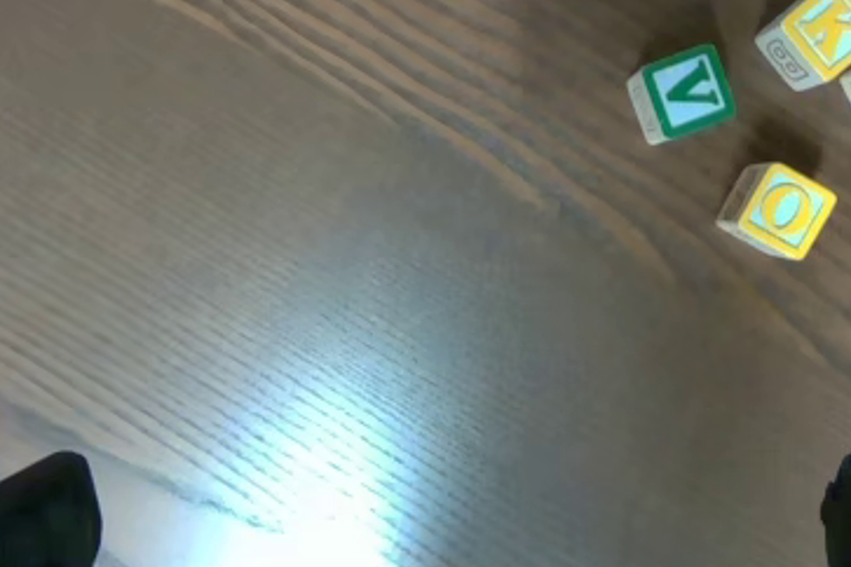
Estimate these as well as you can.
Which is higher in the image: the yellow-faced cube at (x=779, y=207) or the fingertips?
the yellow-faced cube at (x=779, y=207)

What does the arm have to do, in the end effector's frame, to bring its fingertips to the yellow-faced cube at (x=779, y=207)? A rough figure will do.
right by 5 inches, down by 2 inches and forward by 8 inches

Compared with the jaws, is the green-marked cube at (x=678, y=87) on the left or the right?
right

